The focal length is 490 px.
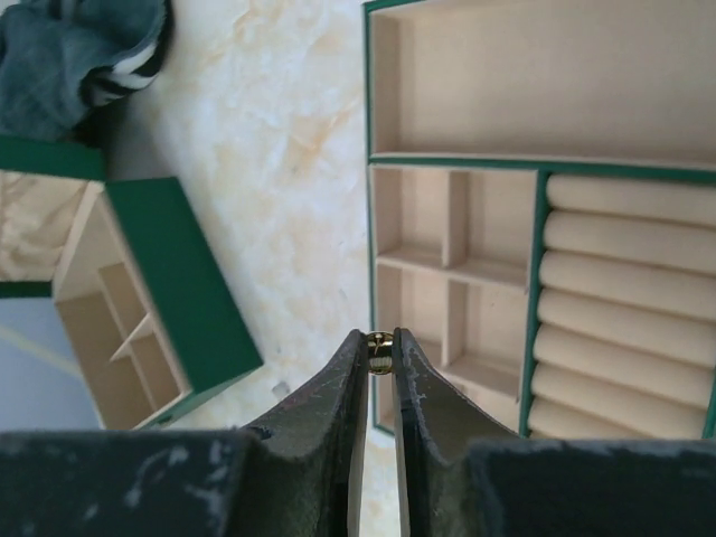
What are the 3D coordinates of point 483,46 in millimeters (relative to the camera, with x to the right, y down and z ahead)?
(53, -94, 201)

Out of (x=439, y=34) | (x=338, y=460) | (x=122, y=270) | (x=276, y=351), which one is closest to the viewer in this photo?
(x=338, y=460)

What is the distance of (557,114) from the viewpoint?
0.609 ft

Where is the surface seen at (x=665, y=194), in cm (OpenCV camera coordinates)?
(9.9, -2.4, 14.8)

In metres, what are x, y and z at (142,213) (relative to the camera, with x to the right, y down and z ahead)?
(-0.163, -0.042, 0.380)

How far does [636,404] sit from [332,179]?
0.192 meters

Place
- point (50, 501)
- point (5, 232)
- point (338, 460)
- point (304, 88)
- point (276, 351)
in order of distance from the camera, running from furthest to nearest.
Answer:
point (5, 232) → point (276, 351) → point (304, 88) → point (338, 460) → point (50, 501)

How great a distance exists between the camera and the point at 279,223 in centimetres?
32.9

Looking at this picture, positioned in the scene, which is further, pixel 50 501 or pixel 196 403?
pixel 196 403

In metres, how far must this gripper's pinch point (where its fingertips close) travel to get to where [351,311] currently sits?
0.150

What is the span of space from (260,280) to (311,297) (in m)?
0.057

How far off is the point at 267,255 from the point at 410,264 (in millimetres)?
148

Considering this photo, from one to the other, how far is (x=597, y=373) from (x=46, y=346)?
677 mm

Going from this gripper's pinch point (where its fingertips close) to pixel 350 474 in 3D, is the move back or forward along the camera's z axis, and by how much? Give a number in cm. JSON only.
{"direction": "back", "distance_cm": 5.5}

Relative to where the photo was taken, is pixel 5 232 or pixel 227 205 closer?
pixel 227 205

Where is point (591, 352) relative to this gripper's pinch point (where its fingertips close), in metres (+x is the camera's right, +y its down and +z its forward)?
(0.082, 0.011, 0.029)

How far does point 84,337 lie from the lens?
1.726 ft

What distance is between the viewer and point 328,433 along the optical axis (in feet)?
0.238

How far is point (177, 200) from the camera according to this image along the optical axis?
40.0cm

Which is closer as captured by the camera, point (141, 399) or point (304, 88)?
point (304, 88)

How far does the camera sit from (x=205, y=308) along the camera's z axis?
375 mm

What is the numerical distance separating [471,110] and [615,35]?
0.208ft

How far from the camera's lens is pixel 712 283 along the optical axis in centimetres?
14.5

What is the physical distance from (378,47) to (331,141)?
0.070 m

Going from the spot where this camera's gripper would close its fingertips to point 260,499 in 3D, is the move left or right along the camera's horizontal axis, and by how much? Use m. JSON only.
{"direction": "left", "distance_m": 0.016}

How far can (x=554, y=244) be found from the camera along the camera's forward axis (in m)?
0.177

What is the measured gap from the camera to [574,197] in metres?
0.168
